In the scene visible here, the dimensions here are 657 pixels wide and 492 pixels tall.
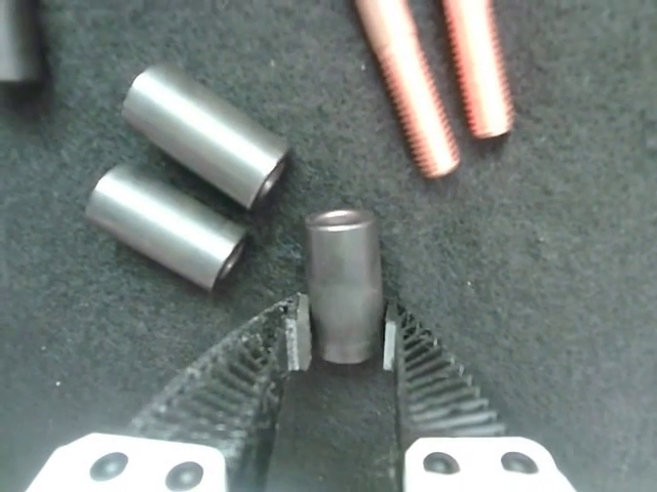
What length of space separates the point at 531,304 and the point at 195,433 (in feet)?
0.279

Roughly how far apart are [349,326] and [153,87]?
72 millimetres

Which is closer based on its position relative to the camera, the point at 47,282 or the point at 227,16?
the point at 227,16

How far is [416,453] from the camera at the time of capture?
0.077m

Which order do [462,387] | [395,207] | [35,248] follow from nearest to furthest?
[462,387] → [395,207] → [35,248]

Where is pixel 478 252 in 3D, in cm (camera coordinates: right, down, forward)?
(3.9, 0.4, 11.7)

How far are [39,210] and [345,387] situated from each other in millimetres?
102

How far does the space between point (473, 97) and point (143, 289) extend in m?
0.104

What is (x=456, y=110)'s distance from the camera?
0.358ft

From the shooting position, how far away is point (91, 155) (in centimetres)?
12.8

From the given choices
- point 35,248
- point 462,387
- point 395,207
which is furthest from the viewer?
point 35,248

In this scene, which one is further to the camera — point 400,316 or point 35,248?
point 35,248

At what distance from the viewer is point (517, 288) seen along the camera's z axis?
118mm

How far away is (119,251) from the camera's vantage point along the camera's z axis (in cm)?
13.6

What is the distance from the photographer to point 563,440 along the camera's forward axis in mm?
128

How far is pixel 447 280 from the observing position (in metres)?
0.121

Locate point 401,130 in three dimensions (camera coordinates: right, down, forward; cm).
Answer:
(1.9, -2.6, 11.2)

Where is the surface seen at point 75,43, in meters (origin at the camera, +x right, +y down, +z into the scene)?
(-0.063, -0.050, 0.119)

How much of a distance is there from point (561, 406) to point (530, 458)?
5.8cm

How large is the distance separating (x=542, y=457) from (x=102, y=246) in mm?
121

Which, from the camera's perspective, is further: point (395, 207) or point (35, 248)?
point (35, 248)

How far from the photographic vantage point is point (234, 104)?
0.117 metres

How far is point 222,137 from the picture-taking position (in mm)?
105
